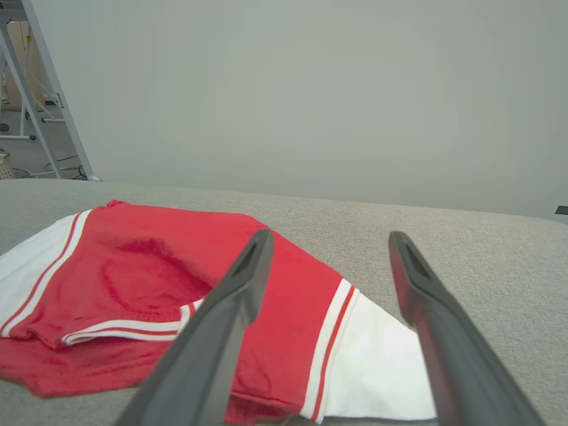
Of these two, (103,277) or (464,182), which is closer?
(103,277)

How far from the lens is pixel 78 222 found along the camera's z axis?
1.078ft

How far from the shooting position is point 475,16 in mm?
428

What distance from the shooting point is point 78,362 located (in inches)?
8.37

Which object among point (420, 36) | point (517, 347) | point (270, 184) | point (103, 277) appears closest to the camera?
point (517, 347)

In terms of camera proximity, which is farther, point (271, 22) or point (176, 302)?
point (271, 22)

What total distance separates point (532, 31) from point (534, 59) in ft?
0.148

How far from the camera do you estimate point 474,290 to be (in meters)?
0.257

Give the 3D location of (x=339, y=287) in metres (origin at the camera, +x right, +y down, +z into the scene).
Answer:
(0.043, 0.056, 0.217)

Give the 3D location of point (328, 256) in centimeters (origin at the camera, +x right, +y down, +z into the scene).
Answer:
(4.7, 4.6, 30.7)

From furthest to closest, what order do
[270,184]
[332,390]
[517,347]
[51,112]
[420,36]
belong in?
[51,112] → [270,184] → [420,36] → [517,347] → [332,390]

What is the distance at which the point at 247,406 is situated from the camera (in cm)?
17.6

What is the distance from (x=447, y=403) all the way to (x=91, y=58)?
2.755 feet

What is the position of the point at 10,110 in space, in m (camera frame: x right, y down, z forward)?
(-2.021, -0.759, 2.308)

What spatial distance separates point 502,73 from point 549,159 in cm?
19.7

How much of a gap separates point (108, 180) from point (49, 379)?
730mm

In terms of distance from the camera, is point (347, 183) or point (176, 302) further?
point (347, 183)

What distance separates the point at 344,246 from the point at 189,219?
0.167 m

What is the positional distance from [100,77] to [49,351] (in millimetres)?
654

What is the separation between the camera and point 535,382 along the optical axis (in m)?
0.182

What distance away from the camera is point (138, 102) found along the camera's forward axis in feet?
2.239

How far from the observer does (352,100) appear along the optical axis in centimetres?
54.7

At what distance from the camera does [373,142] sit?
0.574 m
